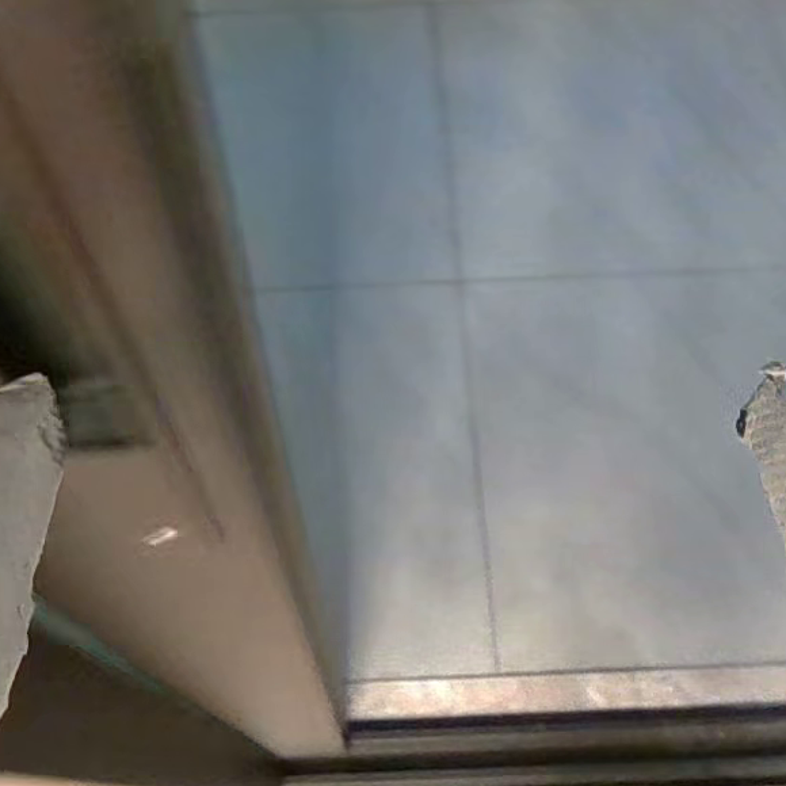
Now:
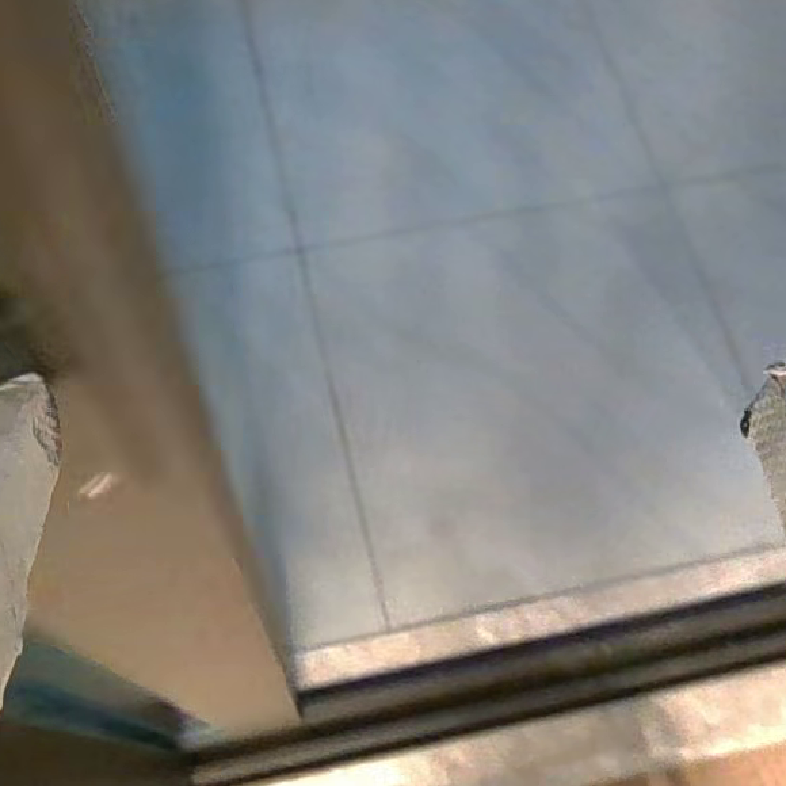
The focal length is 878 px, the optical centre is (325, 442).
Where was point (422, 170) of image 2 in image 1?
[591, 217]
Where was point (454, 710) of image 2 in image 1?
[553, 768]
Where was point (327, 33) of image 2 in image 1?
[513, 70]
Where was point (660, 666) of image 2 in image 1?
[777, 761]
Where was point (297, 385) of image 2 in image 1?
[438, 414]
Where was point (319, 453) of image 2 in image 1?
[450, 485]
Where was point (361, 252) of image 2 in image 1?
[519, 291]
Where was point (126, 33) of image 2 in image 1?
[317, 49]
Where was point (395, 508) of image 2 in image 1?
[519, 552]
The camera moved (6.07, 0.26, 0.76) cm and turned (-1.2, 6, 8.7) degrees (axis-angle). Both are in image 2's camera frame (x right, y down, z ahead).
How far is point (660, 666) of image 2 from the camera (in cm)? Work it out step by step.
In image 1: (777, 761)
Lens distortion: too large to triangulate
Depth ~ 109.9 cm
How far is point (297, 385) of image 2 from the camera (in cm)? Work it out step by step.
In image 1: (438, 414)
Lens distortion: small
With the camera's turn undone = (438, 414) rotated by (1.2, -6, -8.7) degrees = (339, 386)
Disparity in x = 339 - 297 = 42 px
Pixels from centre = 339 - 325 = 14 px
Depth = (focal length * move right - pixels from centre * move ahead) / disparity = (878 * 6.07 - 14 * 0.76) / 42 = (5329.46 - 10.64) / 42 = 5318.82 / 42 = 126.6 cm
